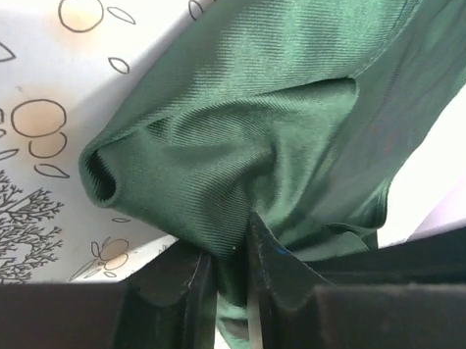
What's the distance from my viewpoint to the cloth seen at (286,108)?
(a) 0.18 metres
(b) 0.12 metres
b
How far apart sideways are the gripper tips and the cloth seen at (286,108), and in what direction?
Right by 0.02 metres.
